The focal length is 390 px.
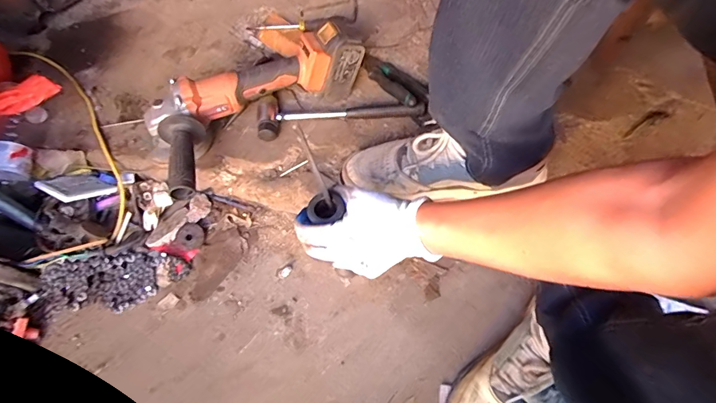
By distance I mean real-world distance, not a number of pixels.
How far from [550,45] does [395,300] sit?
0.409 m

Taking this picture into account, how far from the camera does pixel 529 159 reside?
43.3cm

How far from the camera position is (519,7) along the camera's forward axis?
0.236 m

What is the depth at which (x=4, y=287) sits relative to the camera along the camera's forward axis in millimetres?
601

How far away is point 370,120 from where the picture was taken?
2.148ft

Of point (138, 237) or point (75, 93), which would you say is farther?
point (75, 93)

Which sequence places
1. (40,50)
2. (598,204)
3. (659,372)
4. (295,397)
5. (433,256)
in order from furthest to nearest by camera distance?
1. (40,50)
2. (295,397)
3. (433,256)
4. (598,204)
5. (659,372)

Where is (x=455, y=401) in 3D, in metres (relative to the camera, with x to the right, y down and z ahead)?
(0.120, 0.246, 0.479)

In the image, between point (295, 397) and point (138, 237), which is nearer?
point (295, 397)

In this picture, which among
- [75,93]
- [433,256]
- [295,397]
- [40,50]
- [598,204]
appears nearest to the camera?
[598,204]

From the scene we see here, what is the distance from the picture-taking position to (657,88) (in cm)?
62.8

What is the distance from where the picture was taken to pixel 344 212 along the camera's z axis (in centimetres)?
40.9

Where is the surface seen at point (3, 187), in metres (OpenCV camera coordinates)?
(-0.579, -0.023, 0.635)

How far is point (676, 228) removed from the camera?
0.206 metres

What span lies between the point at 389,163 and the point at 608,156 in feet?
1.133

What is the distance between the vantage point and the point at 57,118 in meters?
0.703

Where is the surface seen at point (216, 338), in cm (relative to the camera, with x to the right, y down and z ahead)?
(-20.7, 19.9, 56.8)

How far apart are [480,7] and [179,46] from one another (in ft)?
2.277

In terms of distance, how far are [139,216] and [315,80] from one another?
36.9 centimetres

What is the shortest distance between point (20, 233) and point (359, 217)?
0.577 meters

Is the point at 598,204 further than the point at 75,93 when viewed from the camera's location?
No

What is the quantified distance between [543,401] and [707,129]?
494 millimetres

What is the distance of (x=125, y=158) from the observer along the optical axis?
0.654 meters
